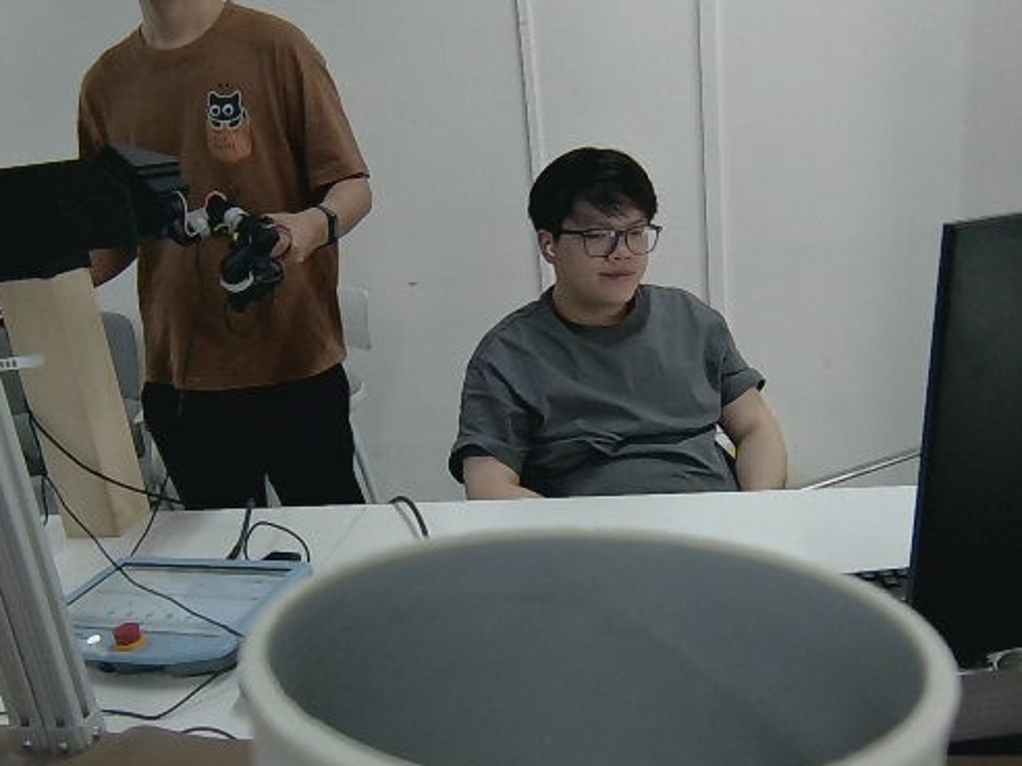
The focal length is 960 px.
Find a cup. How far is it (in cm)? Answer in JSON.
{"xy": [534, 737], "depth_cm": 15.8}
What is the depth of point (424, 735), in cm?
15.4
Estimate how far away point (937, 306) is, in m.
0.590
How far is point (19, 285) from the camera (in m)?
1.350
